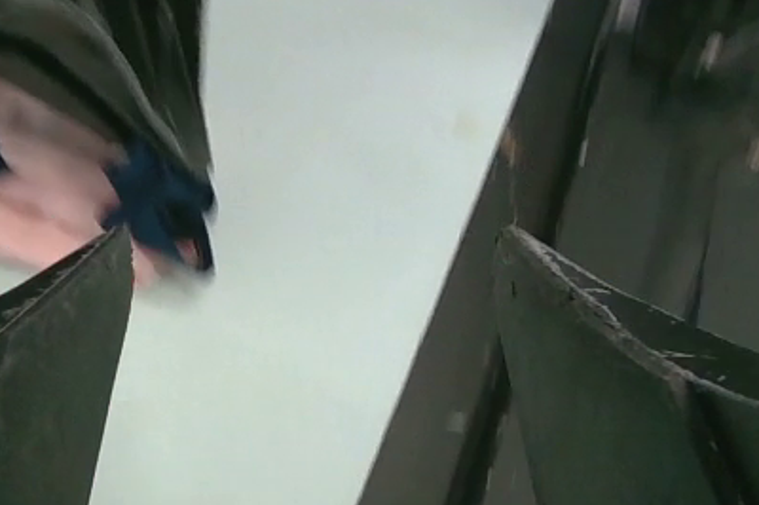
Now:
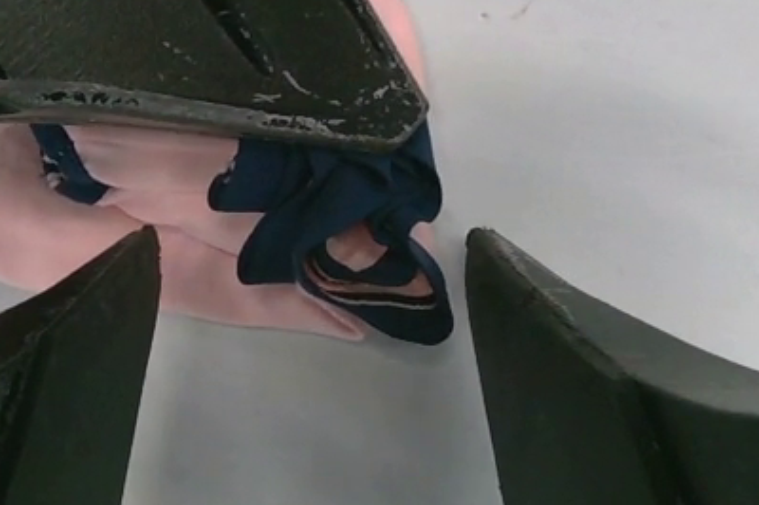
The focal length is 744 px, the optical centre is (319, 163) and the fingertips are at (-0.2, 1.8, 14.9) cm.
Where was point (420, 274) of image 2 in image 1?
[192, 238]
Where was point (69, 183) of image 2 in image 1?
out of view
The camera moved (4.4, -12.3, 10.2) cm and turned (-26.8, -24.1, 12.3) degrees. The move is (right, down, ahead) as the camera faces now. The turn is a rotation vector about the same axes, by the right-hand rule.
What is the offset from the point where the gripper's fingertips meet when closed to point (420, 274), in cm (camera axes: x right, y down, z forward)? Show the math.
Same point in image 1: (192, 238)
Lens distortion: small
With the camera's turn undone = (192, 238) rotated by (26.8, 24.1, -12.3) degrees = (496, -137)
Disparity in y = -137 - 274 = -411 px
Pixels from centre = -137 - 163 = -300 px
Depth = (focal length * move down - pixels from centre * move ahead) / disparity = (744 * (-12.3) - (-300) * 10.2) / (-411) = (-9151.2 - (-3060)) / (-411) = -6091.2 / (-411) = 14.8 cm
Right of the camera = (x - centre x) * depth / focal length = (420 - 319) * 14.8 / 744 = 2.0 cm
Down from the camera = (y - centre y) * depth / focal length = (274 - 163) * 14.8 / 744 = 2.2 cm
Offset = (right, down, depth) - fingertips = (2.0, 2.2, 14.8) - (-0.2, 1.8, 14.9) = (2.2, 0.4, -0.1) cm
Would the fingertips close on that exact spot? maybe
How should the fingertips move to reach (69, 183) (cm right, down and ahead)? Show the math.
Same point in image 1: out of view, so can't triangulate
Depth by eye: about 17.0 cm
Right of the camera = (x - centre x) * depth / focal length = (69 - 319) * 17.0 / 744 = -5.7 cm
Down from the camera = (y - centre y) * depth / focal length = (183 - 163) * 17.0 / 744 = 0.5 cm
Offset = (right, down, depth) - fingertips = (-5.7, 0.5, 17.0) - (-0.2, 1.8, 14.9) = (-5.5, -1.3, 2.1) cm
Would the fingertips close on that exact spot? no
